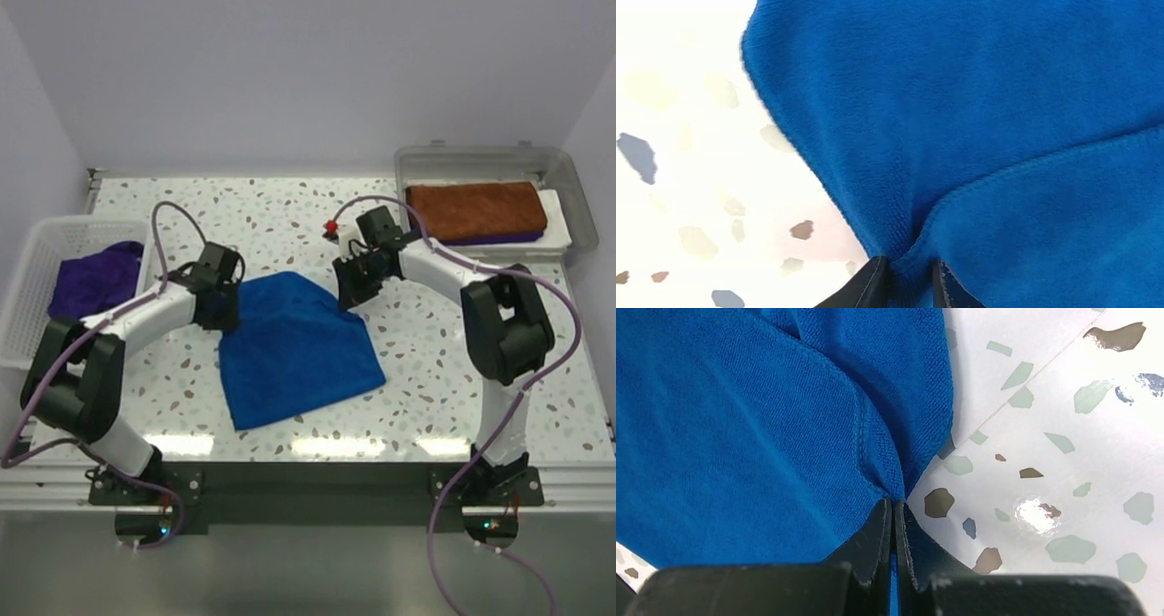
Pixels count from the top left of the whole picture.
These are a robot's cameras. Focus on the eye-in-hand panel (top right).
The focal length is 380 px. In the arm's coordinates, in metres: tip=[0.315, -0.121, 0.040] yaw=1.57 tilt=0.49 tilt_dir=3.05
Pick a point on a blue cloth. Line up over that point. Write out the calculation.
Blue cloth: pixel (1023, 140)
Spot straight below the gripper: (908, 253)
Offset right in the image ≈ 0.047 m
Offset up in the image ≈ 0.044 m
Image right, in the arm's axes = (cos(yaw), sin(yaw)) = (cos(1.57), sin(1.57)) = (0.001, 1.000)
Image up, in the arm's axes = (-sin(yaw), cos(yaw)) = (-1.000, 0.001)
Move = offset right * image right + offset up * image up = 0.047 * (0.001, 1.000) + 0.044 * (-1.000, 0.001) = (-0.044, 0.047) m
Target = tip + move = (0.315, -0.121) + (-0.044, 0.047) = (0.271, -0.074) m
Distance to move = sqrt((-0.044)^2 + 0.047^2) = 0.064 m
Lined up already (within 0.02 m)? 0.064 >= 0.02, so no
